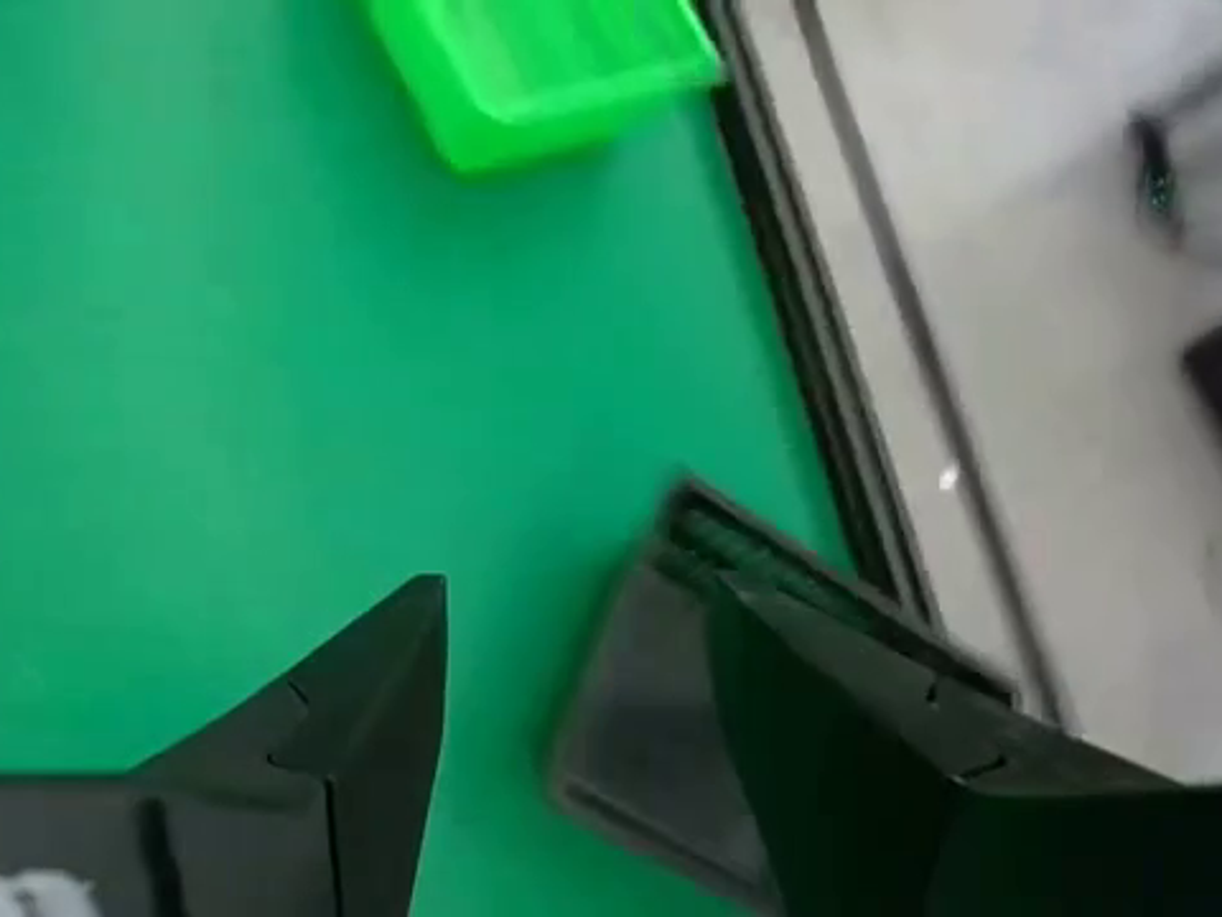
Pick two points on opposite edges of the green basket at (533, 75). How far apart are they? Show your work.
True span ≈ 11.0 cm
Opposite edges: (411, 86), (703, 86)
Span in pixels = 703 - 411 = 292 px
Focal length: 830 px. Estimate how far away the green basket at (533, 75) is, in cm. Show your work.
Depth = focal length · true span / span in pixels = 830 · 11.0 / 292 = 31.3 cm
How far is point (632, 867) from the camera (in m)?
0.27
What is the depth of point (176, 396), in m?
0.26
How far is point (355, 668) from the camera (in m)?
0.08
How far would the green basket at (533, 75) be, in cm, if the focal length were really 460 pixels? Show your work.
Depth = focal length · true span / span in pixels = 460 · 11.0 / 292 = 17.3 cm
